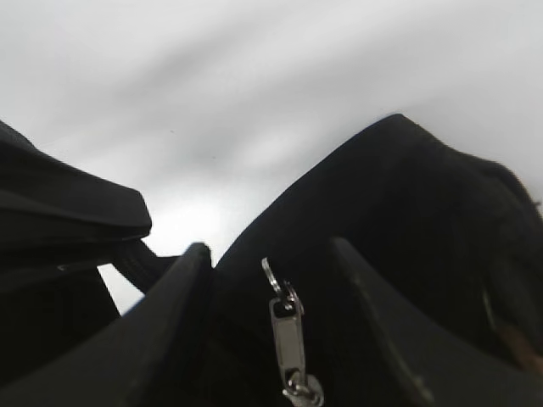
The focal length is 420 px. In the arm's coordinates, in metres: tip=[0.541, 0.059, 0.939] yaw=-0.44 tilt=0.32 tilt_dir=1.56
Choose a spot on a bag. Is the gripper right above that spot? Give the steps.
Bag: pixel (365, 281)
Spot straight below the gripper: (296, 195)
Error right in the image ≈ 0.025 m
Error up in the image ≈ 0.008 m, ignoring height (the point only appears below the landing spot because of the viewpoint)
Image right, in the arm's axes = (cos(yaw), sin(yaw)) = (cos(-0.44), sin(-0.44)) = (0.905, -0.426)
Image up, in the arm's axes = (-sin(yaw), cos(yaw)) = (0.426, 0.905)
Move = error right · image right + error up · image up = 0.025 · (0.905, -0.426) + 0.008 · (0.426, 0.905) = (0.026, -0.003) m
New position = tip + move = (0.541, 0.059) + (0.026, -0.003) = (0.567, 0.056) m
Distance to move = √(0.026² + (-0.003)²) = 0.026 m
Lined up (within 0.02 m)? 0.026 ≥ 0.02, so no
